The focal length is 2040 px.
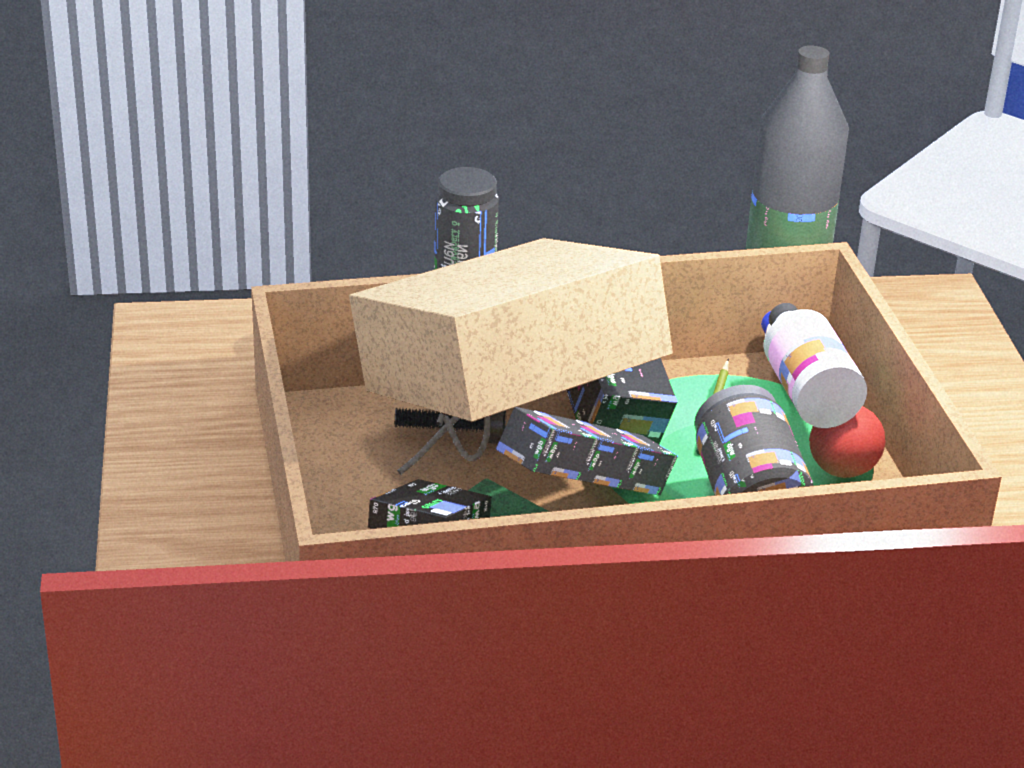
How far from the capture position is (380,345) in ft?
6.00

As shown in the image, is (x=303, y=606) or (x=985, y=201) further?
(x=985, y=201)

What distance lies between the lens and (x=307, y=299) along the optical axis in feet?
6.44

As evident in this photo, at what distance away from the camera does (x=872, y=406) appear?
2.00m

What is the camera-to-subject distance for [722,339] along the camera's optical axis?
2.09m

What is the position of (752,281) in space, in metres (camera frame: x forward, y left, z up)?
(2.055, -0.242, 0.103)

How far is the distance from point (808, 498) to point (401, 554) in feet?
1.13

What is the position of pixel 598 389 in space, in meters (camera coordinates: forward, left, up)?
(1.892, -0.080, -0.005)

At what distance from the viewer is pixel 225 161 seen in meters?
3.46

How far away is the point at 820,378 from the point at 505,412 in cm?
30.5

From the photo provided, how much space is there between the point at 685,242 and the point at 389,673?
2.36 m

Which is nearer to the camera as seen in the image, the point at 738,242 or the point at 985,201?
the point at 985,201

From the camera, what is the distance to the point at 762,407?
182.4 centimetres

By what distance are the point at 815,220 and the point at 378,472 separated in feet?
1.68

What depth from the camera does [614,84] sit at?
14.252 ft

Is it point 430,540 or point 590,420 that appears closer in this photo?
point 430,540

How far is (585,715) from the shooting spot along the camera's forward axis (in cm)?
157.5

